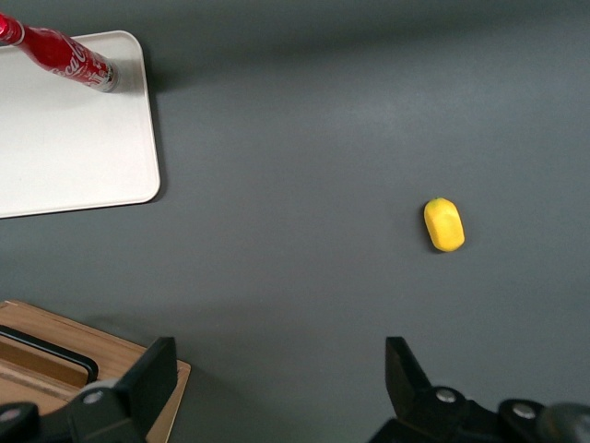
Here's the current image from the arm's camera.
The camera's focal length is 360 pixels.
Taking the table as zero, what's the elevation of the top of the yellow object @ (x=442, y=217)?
4.1 cm.
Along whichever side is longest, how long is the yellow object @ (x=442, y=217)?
8.0 cm.
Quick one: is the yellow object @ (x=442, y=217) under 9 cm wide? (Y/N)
Y.
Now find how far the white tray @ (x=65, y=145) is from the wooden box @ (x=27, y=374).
34.5 cm.
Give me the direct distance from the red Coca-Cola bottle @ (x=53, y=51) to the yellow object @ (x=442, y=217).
55.8 cm.
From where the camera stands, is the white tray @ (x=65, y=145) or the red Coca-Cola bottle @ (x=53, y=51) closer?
The red Coca-Cola bottle.
